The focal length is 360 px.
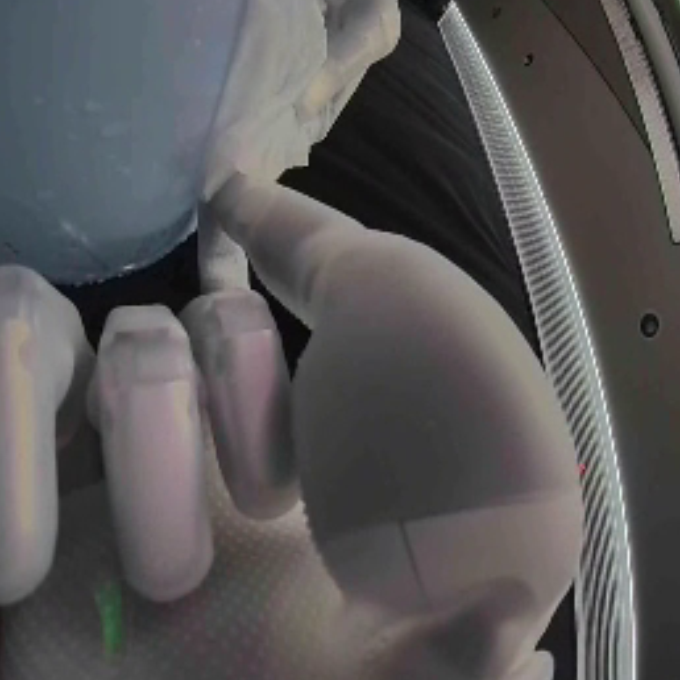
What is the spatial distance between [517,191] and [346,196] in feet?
3.738

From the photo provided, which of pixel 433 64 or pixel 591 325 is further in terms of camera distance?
pixel 433 64

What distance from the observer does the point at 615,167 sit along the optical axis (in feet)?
4.010

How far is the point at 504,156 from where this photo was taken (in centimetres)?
172.6

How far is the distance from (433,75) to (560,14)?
0.799 m

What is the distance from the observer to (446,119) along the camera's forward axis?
1633mm

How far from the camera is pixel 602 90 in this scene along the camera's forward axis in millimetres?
1252

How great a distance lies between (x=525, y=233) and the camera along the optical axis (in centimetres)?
160.7

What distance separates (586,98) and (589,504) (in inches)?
56.68

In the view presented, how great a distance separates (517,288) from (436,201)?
58.1 centimetres

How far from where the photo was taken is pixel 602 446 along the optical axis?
4.012 feet

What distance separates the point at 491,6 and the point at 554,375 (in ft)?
6.224

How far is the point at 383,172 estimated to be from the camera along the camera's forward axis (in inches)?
45.60

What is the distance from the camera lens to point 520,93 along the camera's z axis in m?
1.648

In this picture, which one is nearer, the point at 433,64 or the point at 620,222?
the point at 620,222

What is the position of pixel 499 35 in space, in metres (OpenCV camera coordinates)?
(1.042, -1.460, 1.761)

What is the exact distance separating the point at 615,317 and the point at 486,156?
1.009 meters

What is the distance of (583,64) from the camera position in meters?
1.316

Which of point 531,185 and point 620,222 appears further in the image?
point 531,185

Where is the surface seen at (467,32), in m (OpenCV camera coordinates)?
(0.925, -1.630, 1.976)

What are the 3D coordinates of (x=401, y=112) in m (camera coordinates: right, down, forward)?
(0.278, -0.763, 1.370)
